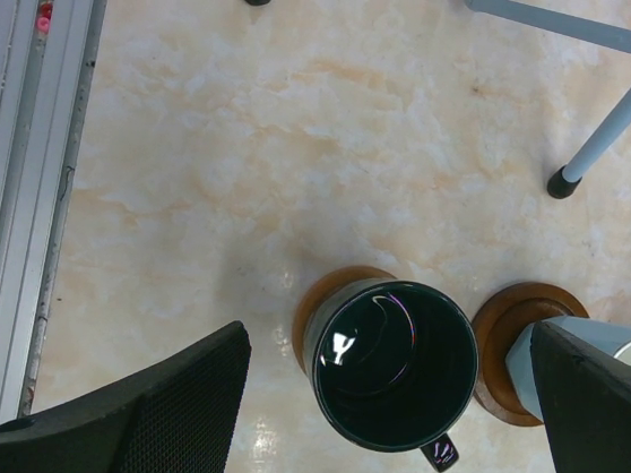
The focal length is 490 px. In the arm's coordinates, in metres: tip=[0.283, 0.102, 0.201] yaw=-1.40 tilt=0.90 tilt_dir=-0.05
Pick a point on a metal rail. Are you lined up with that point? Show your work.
Metal rail: at (15, 204)
Where the gripper would land if lowered vertically: (336, 310)
Gap right in the image ~ -0.185 m
Gap up in the image ~ 0.060 m
Image right, in the arm's axes = (cos(yaw), sin(yaw)) = (cos(-1.40), sin(-1.40)) = (0.170, -0.985)
Image up, in the arm's axes = (-sin(yaw), cos(yaw)) = (0.985, 0.170)
Move = gap right * image right + gap up * image up = -0.185 * (0.170, -0.985) + 0.060 * (0.985, 0.170) = (0.028, 0.192) m
New position = tip + move = (0.283, 0.102) + (0.028, 0.192) = (0.311, 0.294) m
Length of the move = sqrt(0.028**2 + 0.192**2) = 0.194 m
Lined up (within 0.02 m)? 0.194 >= 0.02, so no
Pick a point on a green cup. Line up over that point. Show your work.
Green cup: at (394, 368)
Where the gripper would land if lowered vertically: (336, 310)
Gap right in the image ~ 0.053 m
Gap up in the image ~ -0.046 m
Image right, in the arm's axes = (cos(yaw), sin(yaw)) = (cos(-1.40), sin(-1.40)) = (0.170, -0.985)
Image up, in the arm's axes = (-sin(yaw), cos(yaw)) = (0.985, 0.170)
Move = gap right * image right + gap up * image up = 0.053 * (0.170, -0.985) + (-0.046) * (0.985, 0.170) = (-0.036, -0.060) m
New position = tip + move = (0.283, 0.102) + (-0.036, -0.060) = (0.247, 0.042) m
Length of the move = sqrt((-0.036)**2 + (-0.060)**2) = 0.070 m
Lined up before moving (within 0.02 m)? 0.070 >= 0.02, so no
